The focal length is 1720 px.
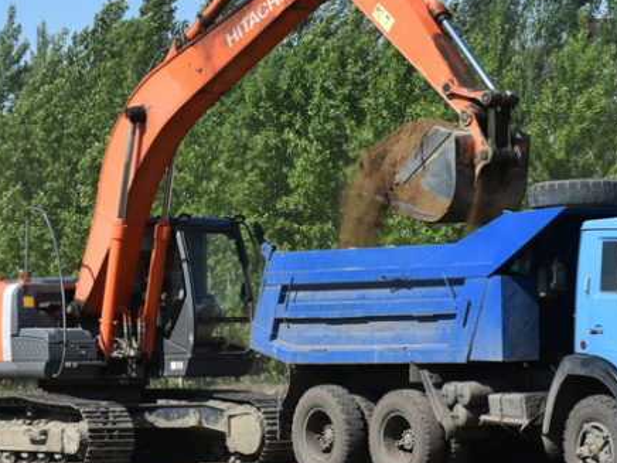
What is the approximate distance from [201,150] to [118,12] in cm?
1675

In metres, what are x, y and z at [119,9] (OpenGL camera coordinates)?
(-5.31, 6.25, -48.56)

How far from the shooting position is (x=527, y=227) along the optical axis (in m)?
16.8

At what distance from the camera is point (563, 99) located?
33.0 meters

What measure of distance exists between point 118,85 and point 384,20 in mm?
19191

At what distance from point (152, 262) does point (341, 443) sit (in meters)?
4.22

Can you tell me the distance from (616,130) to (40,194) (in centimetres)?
1187

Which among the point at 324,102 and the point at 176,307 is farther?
the point at 324,102

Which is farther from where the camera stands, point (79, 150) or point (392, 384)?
point (79, 150)

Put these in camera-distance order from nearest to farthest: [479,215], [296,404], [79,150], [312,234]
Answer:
[479,215], [296,404], [312,234], [79,150]

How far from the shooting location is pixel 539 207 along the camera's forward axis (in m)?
17.2

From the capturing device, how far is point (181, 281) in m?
21.9

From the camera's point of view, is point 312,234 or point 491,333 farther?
point 312,234

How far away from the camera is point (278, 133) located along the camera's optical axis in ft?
102

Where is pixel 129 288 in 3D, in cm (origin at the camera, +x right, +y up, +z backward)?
(-226, -71, -2181)

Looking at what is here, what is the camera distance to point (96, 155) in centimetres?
3512

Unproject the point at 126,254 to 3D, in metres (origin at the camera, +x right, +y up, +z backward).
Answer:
(-2.25, -0.28, -21.41)

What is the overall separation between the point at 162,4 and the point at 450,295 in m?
29.1

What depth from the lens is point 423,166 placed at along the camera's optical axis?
55.5 ft

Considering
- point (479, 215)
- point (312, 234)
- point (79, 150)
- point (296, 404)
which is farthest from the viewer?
point (79, 150)

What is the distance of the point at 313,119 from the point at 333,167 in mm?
988

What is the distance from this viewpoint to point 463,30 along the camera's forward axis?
44.9 meters

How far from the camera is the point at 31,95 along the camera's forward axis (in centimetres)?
3985
